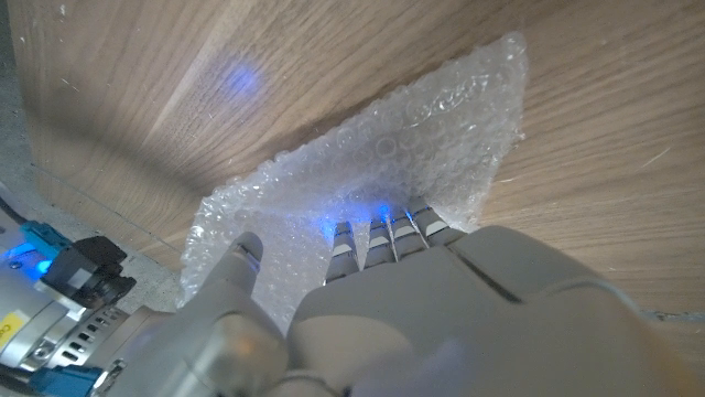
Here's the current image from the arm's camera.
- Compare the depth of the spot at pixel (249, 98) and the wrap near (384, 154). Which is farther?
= spot at pixel (249, 98)
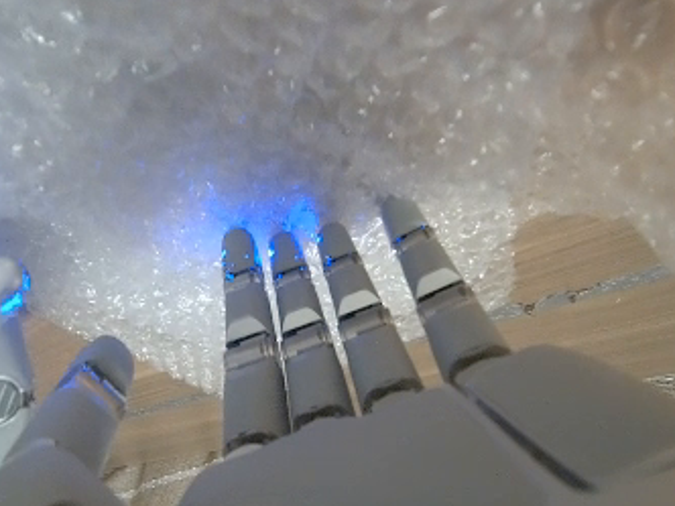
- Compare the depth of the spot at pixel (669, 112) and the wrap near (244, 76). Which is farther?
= spot at pixel (669, 112)
